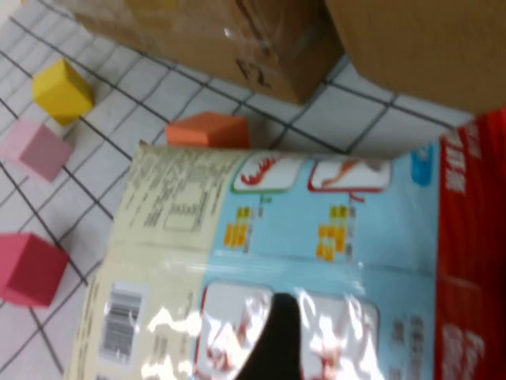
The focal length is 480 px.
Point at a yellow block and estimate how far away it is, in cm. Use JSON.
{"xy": [63, 89], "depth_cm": 38.2}
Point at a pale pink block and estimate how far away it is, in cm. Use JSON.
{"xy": [35, 150], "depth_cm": 35.6}
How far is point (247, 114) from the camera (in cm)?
31.0
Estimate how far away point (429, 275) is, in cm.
15.3
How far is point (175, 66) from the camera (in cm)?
36.8
